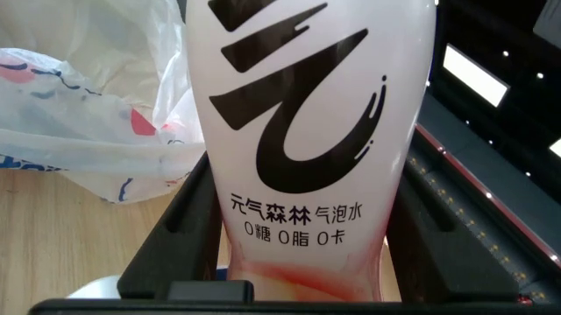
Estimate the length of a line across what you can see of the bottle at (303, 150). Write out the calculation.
True span ≈ 5.4 cm
Endpoints: (207, 150), (408, 150)
Span in the image = 408 − 207 = 201 px
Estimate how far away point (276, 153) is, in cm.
6.7
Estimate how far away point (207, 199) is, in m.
0.088
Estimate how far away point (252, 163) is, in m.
0.070
